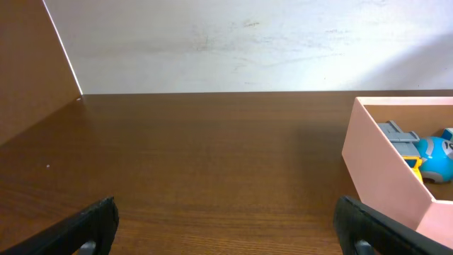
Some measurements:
From the wrist camera view, how far is the blue ball from the fingertips?
The gap is 327 millimetres.
